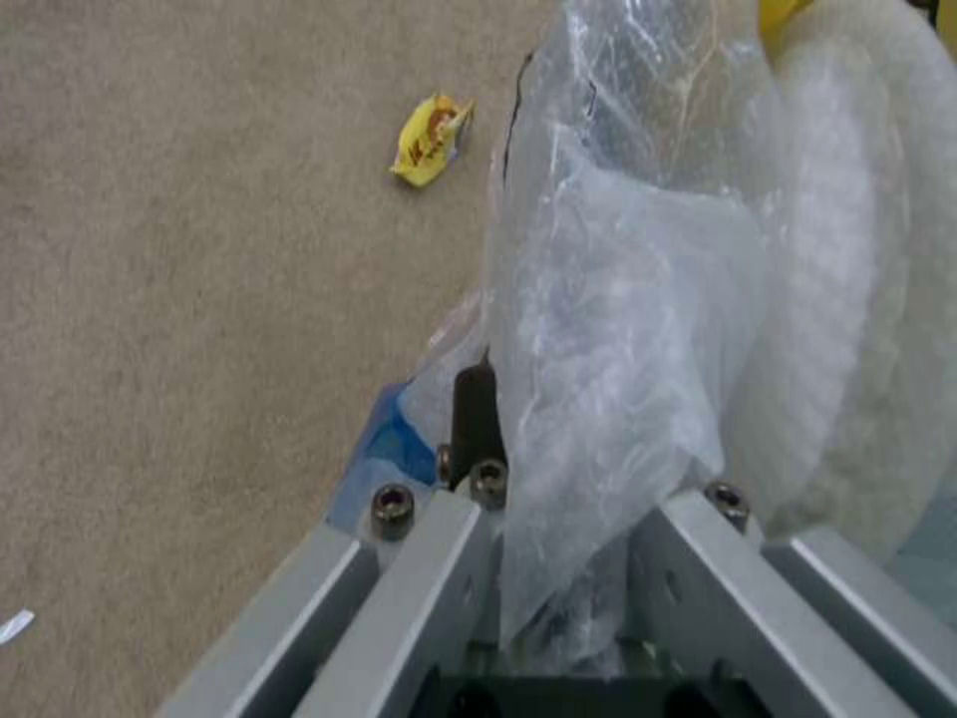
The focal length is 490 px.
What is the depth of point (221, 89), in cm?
45.0
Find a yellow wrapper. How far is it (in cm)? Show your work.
Pixel: (429, 139)
Endpoints: (401, 128), (456, 151)
Size in pixels = sqrt((456 - 401)^2 + (151 - 128)^2) = 60 px
Physical size: about 5.7 cm
Depth = focal length * physical size / size in pixels = 490 * 5.7 / 60 = 46.5 cm
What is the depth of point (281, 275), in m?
0.414
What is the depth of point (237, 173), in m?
0.430
